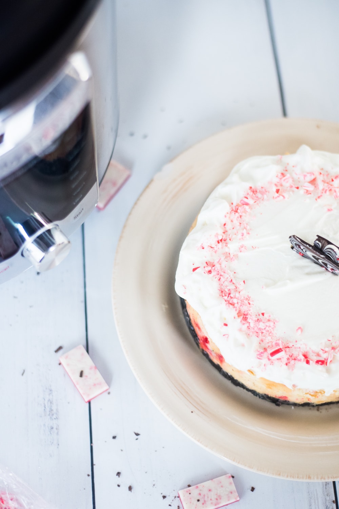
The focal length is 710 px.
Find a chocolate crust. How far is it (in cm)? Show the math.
Pixel: (233, 379)
Opposite edges: (179, 298), (317, 407)
Size in the image = √((317 − 179)² + (407 − 298)²) = 176 px
Real size ≈ 11.7 cm
Depth = focal length × real size / size in the image = 710 × 11.7 / 176 = 47.2 cm
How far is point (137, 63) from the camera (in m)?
0.566
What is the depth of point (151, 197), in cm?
49.4
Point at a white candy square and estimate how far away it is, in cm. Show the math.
Pixel: (83, 373)
Opposite edges: (70, 350), (98, 395)
Size in the image = √((98 − 70)² + (395 − 350)²) = 53 px
Real size ≈ 3.6 cm
Depth = focal length × real size / size in the image = 710 × 3.6 / 53 = 48.2 cm
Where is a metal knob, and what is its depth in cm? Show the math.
Pixel: (47, 249)
Opposite edges: (30, 261), (65, 236)
Size in the image = √((65 − 30)² + (261 − 236)²) = 43 px
Real size ≈ 2.5 cm
Depth = focal length × real size / size in the image = 710 × 2.5 / 43 = 41.3 cm
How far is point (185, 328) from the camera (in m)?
0.483
